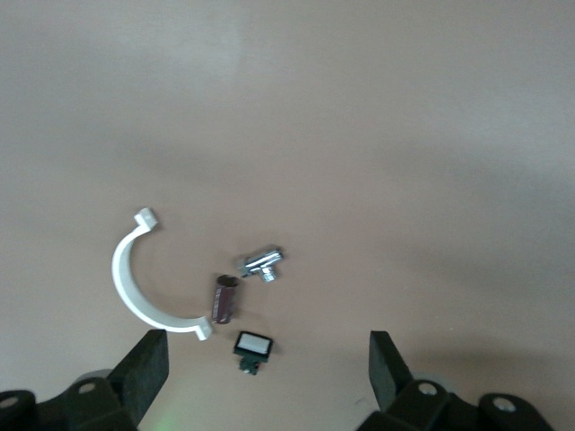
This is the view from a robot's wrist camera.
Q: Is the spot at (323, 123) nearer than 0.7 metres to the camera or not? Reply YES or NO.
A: YES
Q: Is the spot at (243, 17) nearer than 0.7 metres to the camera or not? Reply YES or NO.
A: YES
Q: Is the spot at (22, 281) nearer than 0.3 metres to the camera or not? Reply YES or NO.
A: NO
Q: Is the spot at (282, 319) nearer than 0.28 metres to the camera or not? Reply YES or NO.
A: NO
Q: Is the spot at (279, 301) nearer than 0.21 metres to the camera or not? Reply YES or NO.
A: NO
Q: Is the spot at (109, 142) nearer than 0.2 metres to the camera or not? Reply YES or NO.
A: NO
